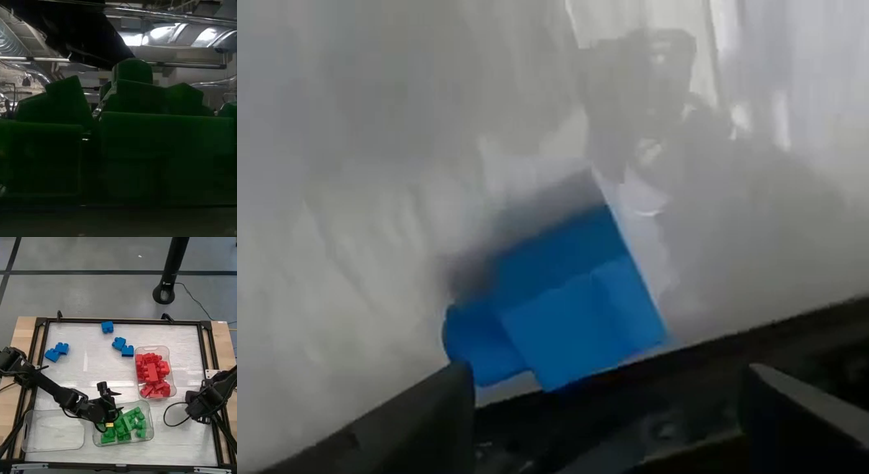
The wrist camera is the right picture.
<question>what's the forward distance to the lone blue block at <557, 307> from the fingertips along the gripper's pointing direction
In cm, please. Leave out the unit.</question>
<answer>2.9</answer>
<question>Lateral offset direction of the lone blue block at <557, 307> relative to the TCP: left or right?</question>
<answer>left</answer>
